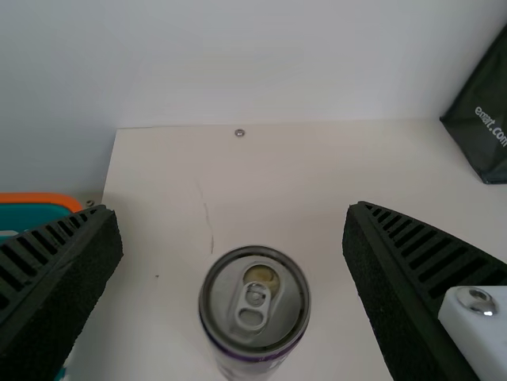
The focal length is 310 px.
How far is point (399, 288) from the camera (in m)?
0.08
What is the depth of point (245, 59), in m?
0.36
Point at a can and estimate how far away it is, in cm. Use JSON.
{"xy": [254, 297], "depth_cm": 15.8}
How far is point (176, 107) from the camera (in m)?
0.41
